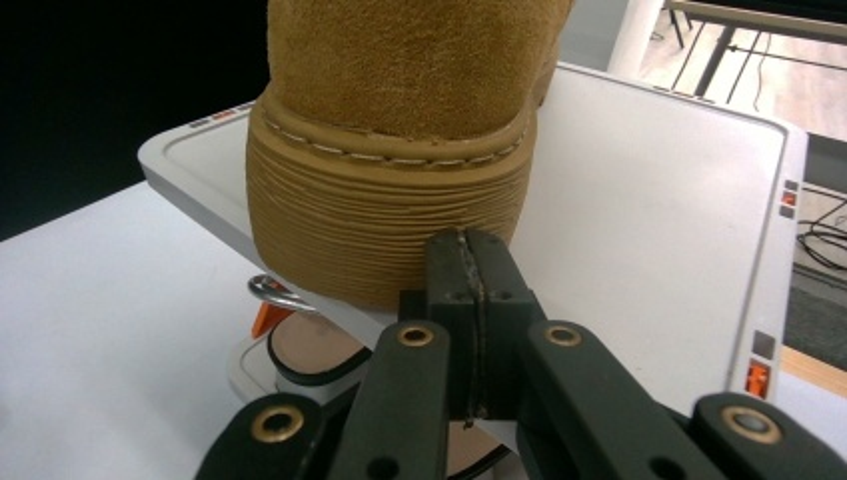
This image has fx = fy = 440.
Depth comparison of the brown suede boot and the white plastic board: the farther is the white plastic board.
